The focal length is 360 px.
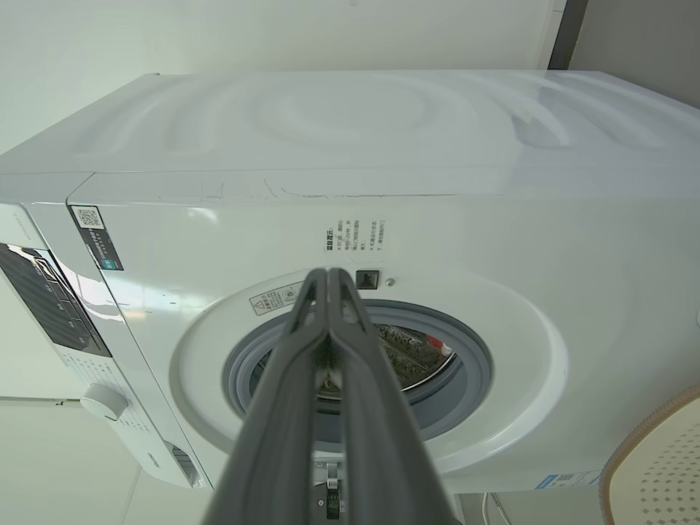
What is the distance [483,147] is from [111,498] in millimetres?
1389

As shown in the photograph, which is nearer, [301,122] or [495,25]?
[301,122]

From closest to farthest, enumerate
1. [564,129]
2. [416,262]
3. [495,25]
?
[416,262]
[564,129]
[495,25]

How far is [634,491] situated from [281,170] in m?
0.626

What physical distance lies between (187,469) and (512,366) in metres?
0.548

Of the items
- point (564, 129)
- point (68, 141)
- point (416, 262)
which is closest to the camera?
point (416, 262)

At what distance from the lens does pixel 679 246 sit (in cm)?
32.9

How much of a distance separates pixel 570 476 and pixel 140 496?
3.762ft

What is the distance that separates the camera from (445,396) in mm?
558

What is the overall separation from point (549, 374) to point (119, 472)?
1289 mm

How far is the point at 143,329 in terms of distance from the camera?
360 mm

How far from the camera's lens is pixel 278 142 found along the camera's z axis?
36.3 cm

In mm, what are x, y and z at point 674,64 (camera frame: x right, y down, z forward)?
(497, -303, 552)

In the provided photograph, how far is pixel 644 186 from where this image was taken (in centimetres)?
30.2

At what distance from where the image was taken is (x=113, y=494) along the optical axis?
1.043m

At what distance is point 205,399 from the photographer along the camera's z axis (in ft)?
1.556

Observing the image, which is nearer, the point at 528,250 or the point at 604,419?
the point at 528,250

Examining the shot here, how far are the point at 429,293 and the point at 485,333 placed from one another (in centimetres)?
9.9

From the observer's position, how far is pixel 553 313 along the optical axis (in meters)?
0.368

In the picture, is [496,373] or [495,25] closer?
[496,373]

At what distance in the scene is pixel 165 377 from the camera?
0.415 meters

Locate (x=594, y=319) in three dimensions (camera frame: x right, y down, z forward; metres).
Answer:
(0.250, 0.058, 0.380)

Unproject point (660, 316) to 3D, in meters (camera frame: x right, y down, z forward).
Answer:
(0.323, 0.057, 0.386)
